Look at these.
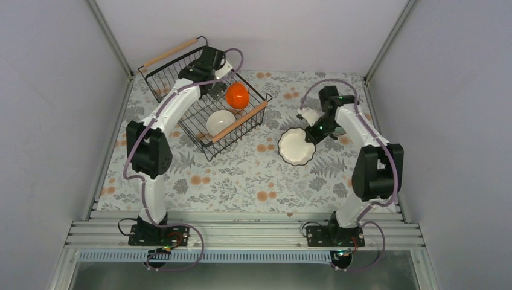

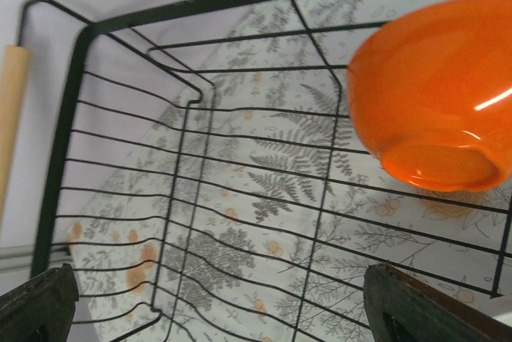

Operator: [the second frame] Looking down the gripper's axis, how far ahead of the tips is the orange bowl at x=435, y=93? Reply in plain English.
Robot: Estimated 7.5 cm.
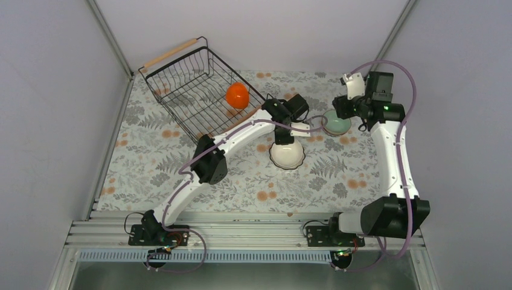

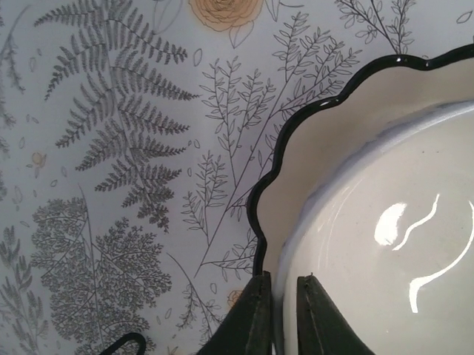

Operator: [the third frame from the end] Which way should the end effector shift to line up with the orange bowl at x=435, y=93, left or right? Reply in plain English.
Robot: That's right.
